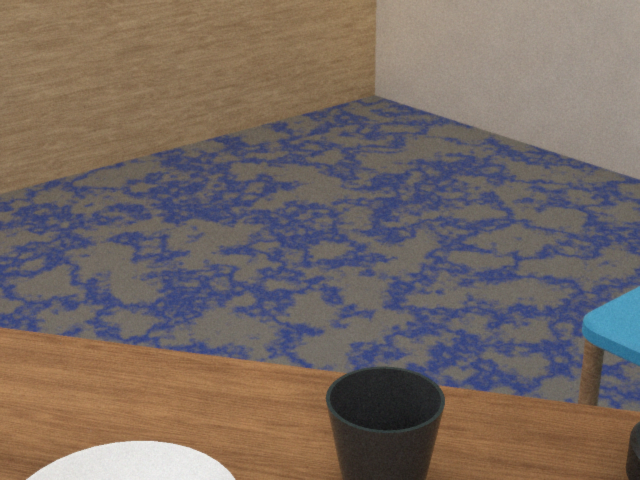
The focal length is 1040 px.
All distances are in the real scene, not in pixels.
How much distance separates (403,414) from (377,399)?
0.075 feet

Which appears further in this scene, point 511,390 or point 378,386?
point 511,390

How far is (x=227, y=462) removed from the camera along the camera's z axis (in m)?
0.81

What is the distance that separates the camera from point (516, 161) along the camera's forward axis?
336.1 cm

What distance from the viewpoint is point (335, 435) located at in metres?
0.74

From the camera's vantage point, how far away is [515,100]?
3503 millimetres

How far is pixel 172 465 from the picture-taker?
763mm

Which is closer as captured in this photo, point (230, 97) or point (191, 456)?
point (191, 456)

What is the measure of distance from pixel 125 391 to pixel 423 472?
28.9 cm

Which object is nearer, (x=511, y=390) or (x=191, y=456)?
(x=191, y=456)

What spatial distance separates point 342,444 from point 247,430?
133 millimetres

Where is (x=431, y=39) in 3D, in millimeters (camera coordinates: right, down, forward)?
(401, -721, 3727)

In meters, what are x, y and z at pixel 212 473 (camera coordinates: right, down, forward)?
(-0.077, 0.168, 0.746)

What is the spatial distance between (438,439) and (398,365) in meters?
1.41

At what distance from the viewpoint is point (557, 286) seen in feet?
8.40

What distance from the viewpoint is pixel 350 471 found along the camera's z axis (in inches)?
29.26

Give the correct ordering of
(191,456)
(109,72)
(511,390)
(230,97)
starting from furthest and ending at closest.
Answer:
(230,97) → (109,72) → (511,390) → (191,456)

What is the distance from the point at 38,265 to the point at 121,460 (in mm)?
2013

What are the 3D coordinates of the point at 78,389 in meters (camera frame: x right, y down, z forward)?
(-0.210, 0.130, 0.902)

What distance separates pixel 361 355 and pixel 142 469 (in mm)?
1521

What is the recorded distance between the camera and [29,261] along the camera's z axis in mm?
2713

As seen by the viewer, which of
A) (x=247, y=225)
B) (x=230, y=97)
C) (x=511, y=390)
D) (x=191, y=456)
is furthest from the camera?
(x=230, y=97)

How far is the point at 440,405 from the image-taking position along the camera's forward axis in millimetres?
737
